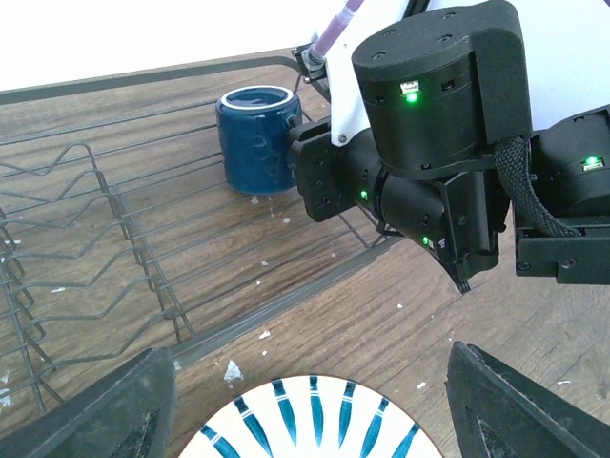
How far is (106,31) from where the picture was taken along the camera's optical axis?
1.581 feet

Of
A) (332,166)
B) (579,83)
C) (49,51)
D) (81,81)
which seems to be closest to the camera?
(332,166)

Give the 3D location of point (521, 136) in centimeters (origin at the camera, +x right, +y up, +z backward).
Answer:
(9.4, 4.2, -16.4)

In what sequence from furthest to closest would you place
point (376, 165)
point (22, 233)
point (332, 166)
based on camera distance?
point (22, 233) → point (332, 166) → point (376, 165)

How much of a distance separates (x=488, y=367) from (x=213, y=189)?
0.388 m

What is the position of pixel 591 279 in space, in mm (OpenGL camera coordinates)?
(131, -22, -171)

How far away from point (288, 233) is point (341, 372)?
155 millimetres

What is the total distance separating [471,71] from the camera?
150 mm

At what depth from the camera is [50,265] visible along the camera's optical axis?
33.1cm

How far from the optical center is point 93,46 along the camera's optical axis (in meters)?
0.486

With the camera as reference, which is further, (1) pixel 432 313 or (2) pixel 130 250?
(1) pixel 432 313

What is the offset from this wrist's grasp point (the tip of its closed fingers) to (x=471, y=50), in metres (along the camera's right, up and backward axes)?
(0.063, 0.106, -0.049)

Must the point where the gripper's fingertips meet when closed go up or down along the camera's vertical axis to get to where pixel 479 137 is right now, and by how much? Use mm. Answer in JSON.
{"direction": "up", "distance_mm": 77}

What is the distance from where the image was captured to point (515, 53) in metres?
0.143

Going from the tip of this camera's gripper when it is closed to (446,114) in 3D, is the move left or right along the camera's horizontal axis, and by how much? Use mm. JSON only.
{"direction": "right", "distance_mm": 58}

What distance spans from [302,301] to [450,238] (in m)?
0.191

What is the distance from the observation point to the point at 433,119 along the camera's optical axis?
16.1 centimetres

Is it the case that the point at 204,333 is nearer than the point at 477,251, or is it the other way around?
the point at 477,251

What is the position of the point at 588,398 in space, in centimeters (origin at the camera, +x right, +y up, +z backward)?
(27.3, -16.2, -36.0)

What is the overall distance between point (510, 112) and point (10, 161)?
466 mm

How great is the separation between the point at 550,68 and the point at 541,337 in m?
0.472

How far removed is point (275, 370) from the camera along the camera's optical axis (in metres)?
0.317

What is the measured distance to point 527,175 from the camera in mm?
168

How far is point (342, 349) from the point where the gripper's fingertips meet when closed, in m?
0.258

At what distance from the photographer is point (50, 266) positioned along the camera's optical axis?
331mm

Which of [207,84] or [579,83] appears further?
[579,83]

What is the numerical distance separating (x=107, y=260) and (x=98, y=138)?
17.5cm
